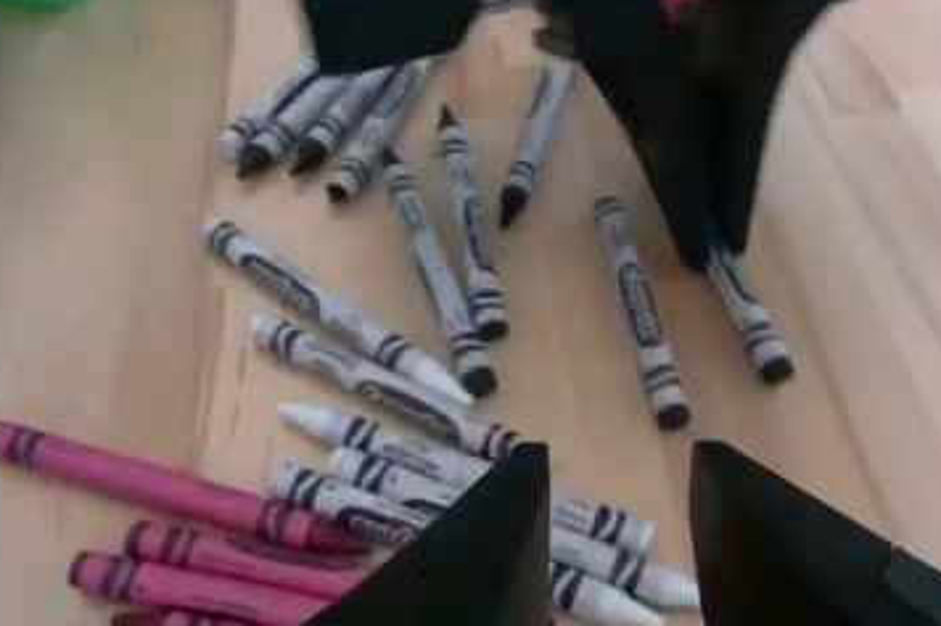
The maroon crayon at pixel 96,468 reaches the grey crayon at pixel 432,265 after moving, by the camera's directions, 6.8 centimetres to the right, 4.8 centimetres up and 4.4 centimetres forward.
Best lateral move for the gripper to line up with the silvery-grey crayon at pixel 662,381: right.
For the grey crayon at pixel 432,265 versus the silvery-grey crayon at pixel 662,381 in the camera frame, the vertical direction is up.
